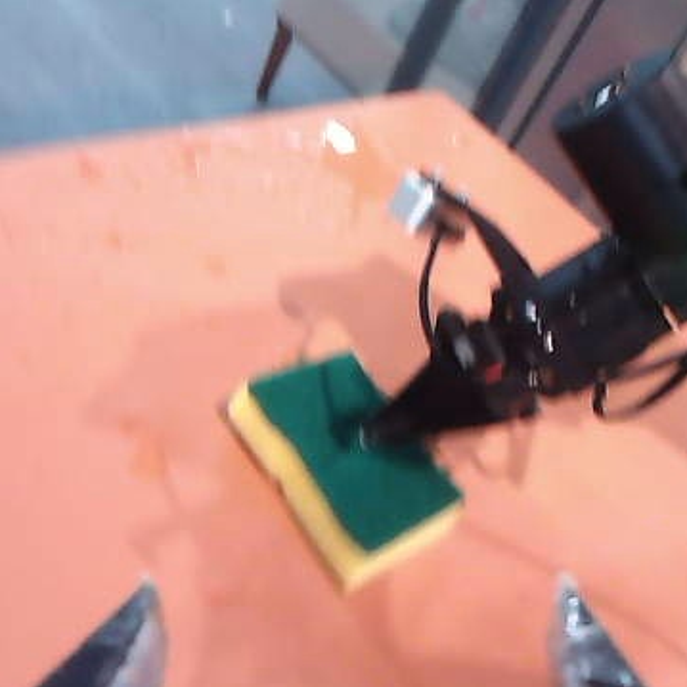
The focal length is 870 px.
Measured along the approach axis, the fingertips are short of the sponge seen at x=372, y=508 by 225 millimetres.
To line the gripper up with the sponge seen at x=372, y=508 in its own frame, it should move 24 millimetres left and 203 millimetres down.
